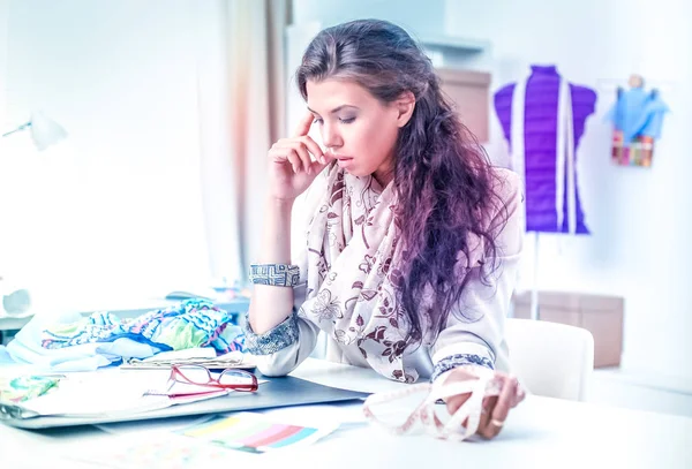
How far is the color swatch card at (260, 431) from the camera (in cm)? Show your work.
Edge pixels: (183, 434), (338, 425)
True size ≈ 18.3 cm
Size in the image = √((338 - 183)² + (434 - 425)²) = 155 px
Focal length ≈ 850 px
Depth = focal length × true size / size in the image = 850 × 18.3 / 155 = 100.4 cm
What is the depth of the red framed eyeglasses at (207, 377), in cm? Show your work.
Edge pixels: (170, 374), (258, 382)
True size ≈ 12.8 cm
Size in the image = √((258 - 170)² + (382 - 374)²) = 88 px
Depth = focal length × true size / size in the image = 850 × 12.8 / 88 = 123.6 cm
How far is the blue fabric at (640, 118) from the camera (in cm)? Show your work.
Edge pixels: (607, 112), (668, 112)
True size ≈ 22.8 cm
Size in the image = 668 - 607 = 61 px
Depth = focal length × true size / size in the image = 850 × 22.8 / 61 = 317.7 cm
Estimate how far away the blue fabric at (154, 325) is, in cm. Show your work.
Edge pixels: (43, 330), (241, 335)
True size ≈ 36.6 cm
Size in the image = √((241 - 43)² + (335 - 330)²) = 198 px
Depth = focal length × true size / size in the image = 850 × 36.6 / 198 = 157.1 cm
